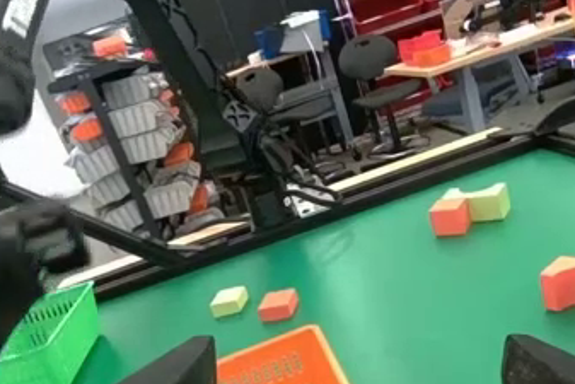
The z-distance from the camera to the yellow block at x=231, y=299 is 542 mm.
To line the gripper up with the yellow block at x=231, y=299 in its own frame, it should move 82 mm left and 171 mm down.
